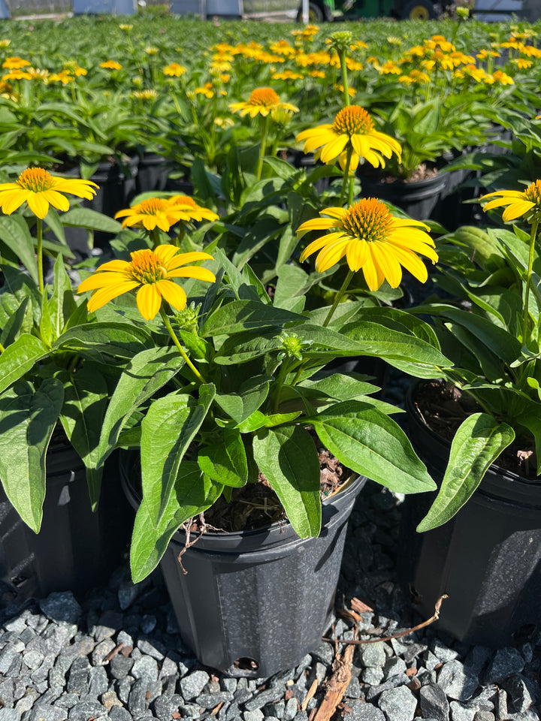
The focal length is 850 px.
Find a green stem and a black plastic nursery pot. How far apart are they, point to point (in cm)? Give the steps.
Green stem: at (40, 252), depth ≈ 60.1 cm
Black plastic nursery pot: at (256, 590), depth ≈ 57.8 cm
Difference in the image plane ≈ 27.7 cm
Depth difference = 60.1 - 57.8 = 2.3 cm
Straight-line distance = √(difference in the image plane² + depth difference²) = √(27.7² + 2.3²) = 27.8 cm
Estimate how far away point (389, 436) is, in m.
0.537
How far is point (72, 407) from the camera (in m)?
0.595
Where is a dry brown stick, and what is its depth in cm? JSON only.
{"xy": [397, 635], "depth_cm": 64.4}
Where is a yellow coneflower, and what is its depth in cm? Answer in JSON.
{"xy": [370, 242], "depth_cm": 51.4}
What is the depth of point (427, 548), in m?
0.630
